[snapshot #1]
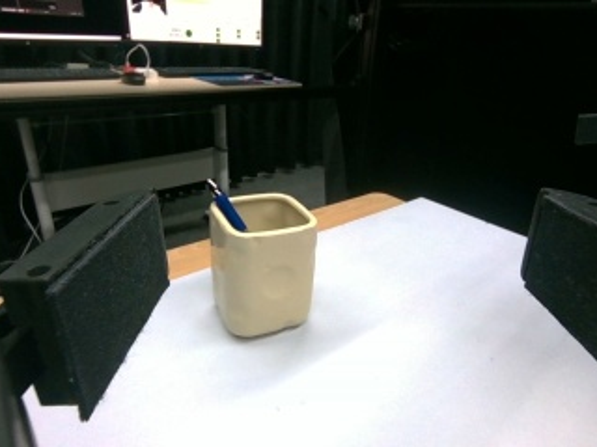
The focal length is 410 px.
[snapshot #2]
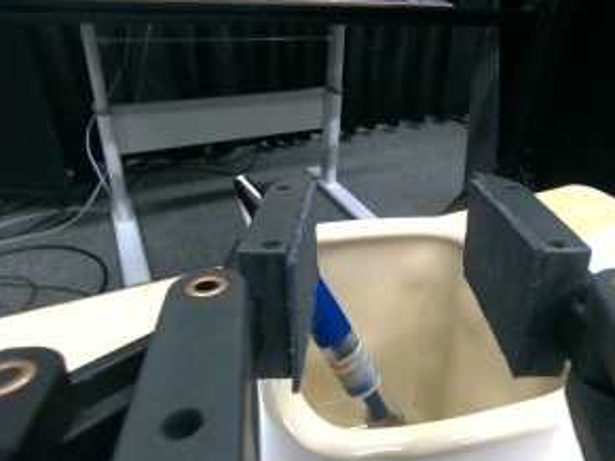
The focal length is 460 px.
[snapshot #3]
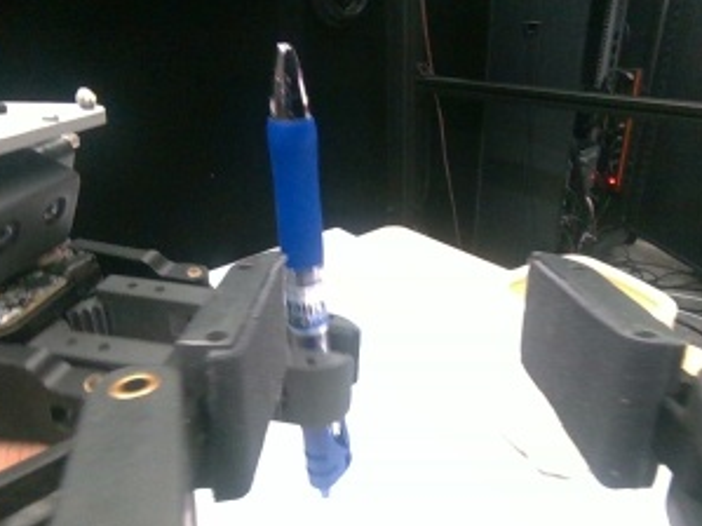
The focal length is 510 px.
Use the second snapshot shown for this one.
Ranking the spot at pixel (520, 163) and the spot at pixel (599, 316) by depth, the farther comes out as the spot at pixel (520, 163).
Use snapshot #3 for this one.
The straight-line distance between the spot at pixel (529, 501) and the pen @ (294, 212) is 26 cm.
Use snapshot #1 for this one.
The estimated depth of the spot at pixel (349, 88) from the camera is 150 cm.
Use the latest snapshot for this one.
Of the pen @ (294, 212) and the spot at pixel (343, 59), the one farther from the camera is the spot at pixel (343, 59).
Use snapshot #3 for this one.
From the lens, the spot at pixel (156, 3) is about 105 cm away.
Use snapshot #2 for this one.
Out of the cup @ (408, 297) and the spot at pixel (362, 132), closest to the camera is the cup @ (408, 297).
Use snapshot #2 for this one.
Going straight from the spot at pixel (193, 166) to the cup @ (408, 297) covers 190 cm.
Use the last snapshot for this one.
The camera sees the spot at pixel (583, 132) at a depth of 189 cm.
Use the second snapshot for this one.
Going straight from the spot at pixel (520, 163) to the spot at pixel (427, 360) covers 128 cm.
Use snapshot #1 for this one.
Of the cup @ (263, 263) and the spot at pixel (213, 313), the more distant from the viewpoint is the spot at pixel (213, 313).
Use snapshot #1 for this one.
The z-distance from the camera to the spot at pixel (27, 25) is 130 cm.
